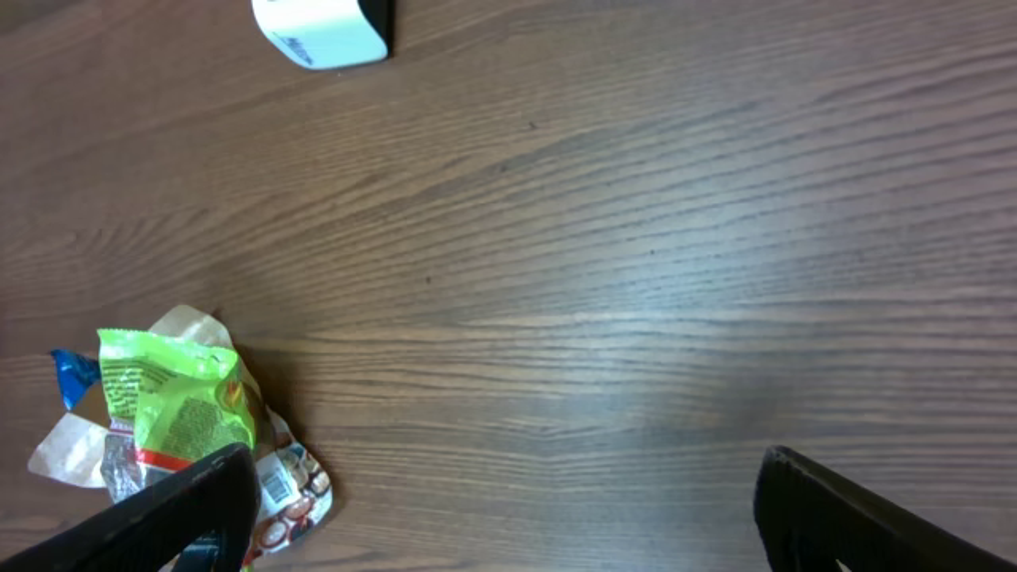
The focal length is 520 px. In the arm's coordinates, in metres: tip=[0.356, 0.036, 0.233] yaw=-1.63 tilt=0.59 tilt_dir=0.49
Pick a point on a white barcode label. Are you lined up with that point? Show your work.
White barcode label: at (280, 493)
Going straight down, the gripper lands at: (633, 365)
Offset right in the picture: about -0.236 m
Offset up in the picture: about -0.095 m
Picture right, in the arm's axes = (cos(yaw), sin(yaw)) = (cos(-1.63), sin(-1.63)) = (-0.059, -0.998)
Picture up, in the arm's axes = (-sin(yaw), cos(yaw)) = (0.998, -0.059)
Move = offset right * picture right + offset up * picture up = -0.236 * (-0.059, -0.998) + (-0.095) * (0.998, -0.059) = (-0.081, 0.241) m
New position = tip + move = (0.356, 0.036) + (-0.081, 0.241) = (0.275, 0.277) m
Distance to move = sqrt((-0.081)^2 + 0.241^2) = 0.254 m
Lined up (within 0.02 m)? 0.254 >= 0.02, so no
